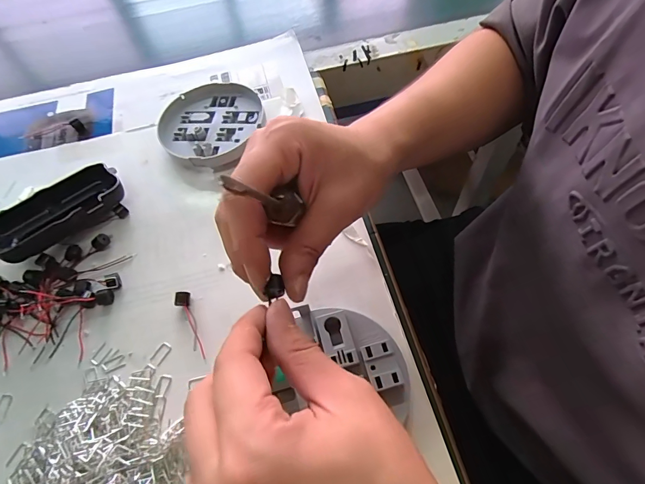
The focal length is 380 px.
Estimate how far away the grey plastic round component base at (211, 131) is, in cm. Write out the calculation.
Edge pixels: (157, 123), (265, 122)
Real size ≈ 10.8 cm
Apparent size = √((265 − 157)² + (123 − 122)²) = 108 px
Distance from the camera = focal length × real size / apparent size = 380 × 10.8 / 108 = 38.0 cm
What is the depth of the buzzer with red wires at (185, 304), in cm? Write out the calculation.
Edge pixels: (187, 291), (204, 360)
Real size ≈ 5.4 cm
Apparent size = √((204 − 187)² + (360 − 291)²) = 71 px
Distance from the camera = focal length × real size / apparent size = 380 × 5.4 / 71 = 28.9 cm
